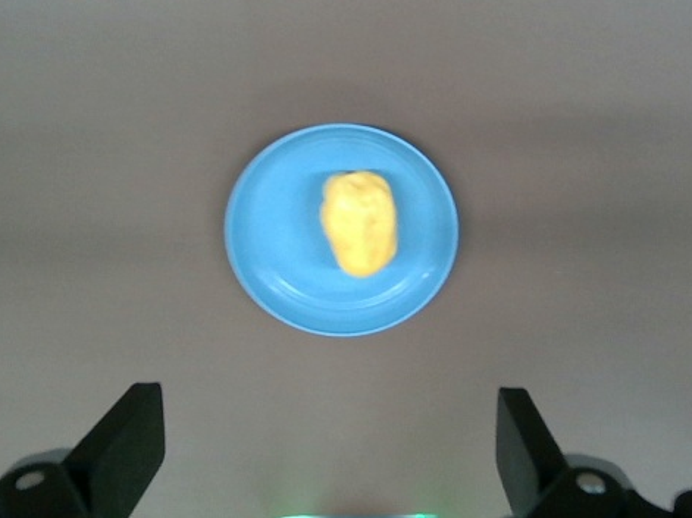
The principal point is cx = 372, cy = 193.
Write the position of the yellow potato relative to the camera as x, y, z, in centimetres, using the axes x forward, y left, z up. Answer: (44.6, 1.2, -1.5)
